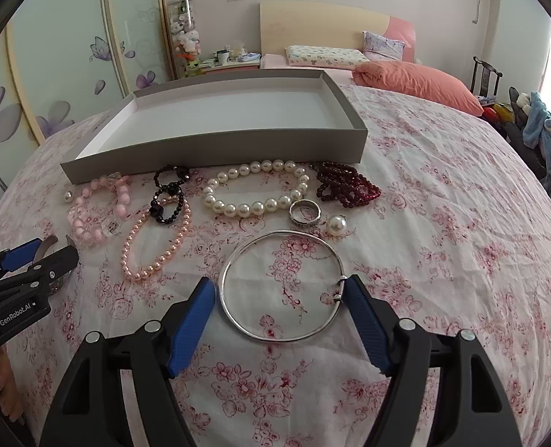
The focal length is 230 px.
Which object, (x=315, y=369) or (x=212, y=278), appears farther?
(x=212, y=278)

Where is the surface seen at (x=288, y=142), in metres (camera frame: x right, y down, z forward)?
(0.010, -0.064, 0.170)

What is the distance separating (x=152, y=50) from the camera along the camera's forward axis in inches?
50.85

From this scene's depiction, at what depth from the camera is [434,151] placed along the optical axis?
0.212 m

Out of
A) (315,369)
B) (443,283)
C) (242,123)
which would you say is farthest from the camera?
(242,123)

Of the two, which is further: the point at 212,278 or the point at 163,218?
the point at 163,218

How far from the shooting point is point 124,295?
0.119 meters

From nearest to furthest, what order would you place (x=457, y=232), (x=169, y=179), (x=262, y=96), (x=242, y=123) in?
(x=457, y=232) < (x=169, y=179) < (x=242, y=123) < (x=262, y=96)

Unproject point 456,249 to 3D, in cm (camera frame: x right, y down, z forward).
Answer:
(13.7, 2.0, 13.2)

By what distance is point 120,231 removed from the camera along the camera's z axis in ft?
0.495

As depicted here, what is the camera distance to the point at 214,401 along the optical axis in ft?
0.279

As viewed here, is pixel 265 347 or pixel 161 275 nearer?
pixel 265 347

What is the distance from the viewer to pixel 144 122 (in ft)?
0.887

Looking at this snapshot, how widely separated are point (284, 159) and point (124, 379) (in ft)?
0.654

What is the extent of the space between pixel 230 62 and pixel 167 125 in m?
1.810

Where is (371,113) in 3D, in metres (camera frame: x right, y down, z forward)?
(0.130, -0.150, 0.264)

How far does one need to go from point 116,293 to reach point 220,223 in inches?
3.55

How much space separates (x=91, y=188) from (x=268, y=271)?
206 millimetres

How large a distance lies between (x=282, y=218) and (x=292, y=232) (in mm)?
15

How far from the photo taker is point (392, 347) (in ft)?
0.199

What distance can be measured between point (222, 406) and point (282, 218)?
0.123m

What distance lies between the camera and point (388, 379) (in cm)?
8.7

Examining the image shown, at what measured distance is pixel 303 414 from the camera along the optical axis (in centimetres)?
8.0
